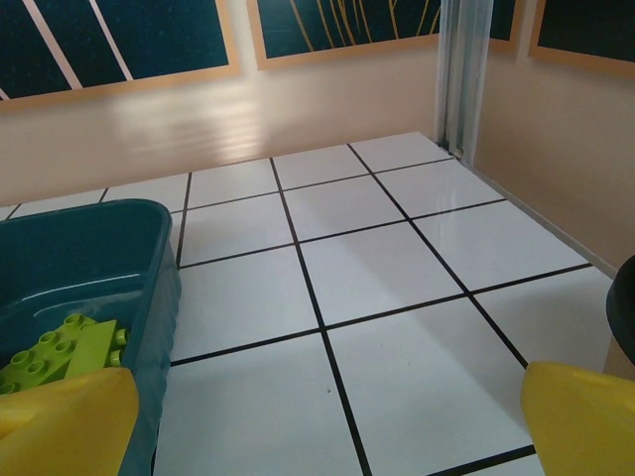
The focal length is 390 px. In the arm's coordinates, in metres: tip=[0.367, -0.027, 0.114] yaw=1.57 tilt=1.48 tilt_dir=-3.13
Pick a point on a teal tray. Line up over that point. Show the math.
Teal tray: pixel (99, 248)
Going straight down, the gripper lands: below the image
Error right in the image ≈ -0.170 m
Error up in the image ≈ 0.182 m
Image right, in the arm's axes = (cos(yaw), sin(yaw)) = (cos(1.57), sin(1.57)) = (0.001, 1.000)
Image up, in the arm's axes = (-sin(yaw), cos(yaw)) = (-1.000, 0.001)
Move = error right × image right + error up × image up = -0.170 × (0.001, 1.000) + 0.182 × (-1.000, 0.001) = (-0.182, -0.170) m
Goal = tip + move = (0.367, -0.027) + (-0.182, -0.170) = (0.185, -0.197) m
Length of the move = √((-0.182)² + (-0.170)²) = 0.249 m
Lined up before moving (within 0.02 m)? 0.249 ≥ 0.02, so no
